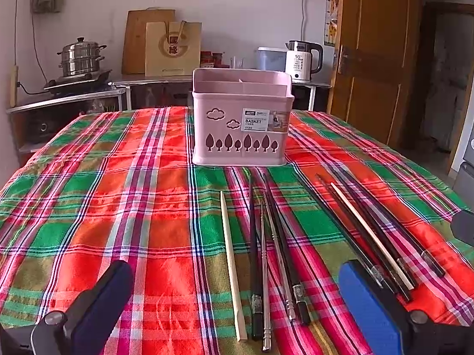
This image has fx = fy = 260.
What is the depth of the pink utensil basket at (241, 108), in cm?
38.2
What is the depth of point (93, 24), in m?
1.266
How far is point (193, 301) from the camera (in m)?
0.186
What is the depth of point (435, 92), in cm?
271.0
